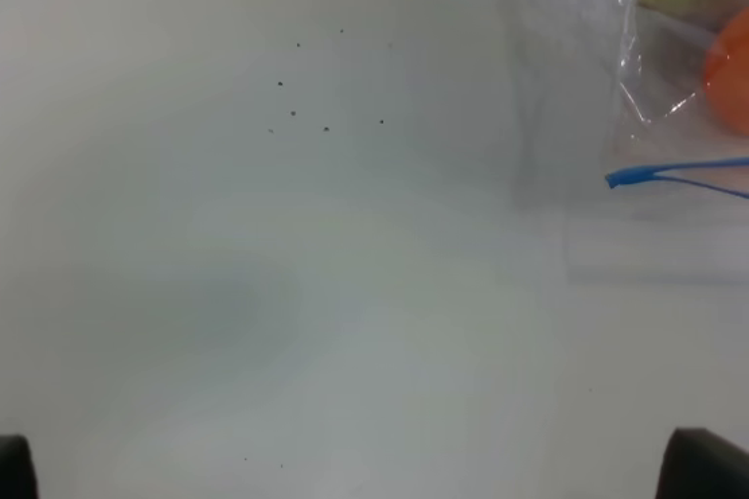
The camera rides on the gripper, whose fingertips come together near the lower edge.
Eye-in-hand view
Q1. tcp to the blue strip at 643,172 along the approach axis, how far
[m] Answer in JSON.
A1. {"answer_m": 0.36}

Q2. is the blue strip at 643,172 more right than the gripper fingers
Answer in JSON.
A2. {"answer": true}

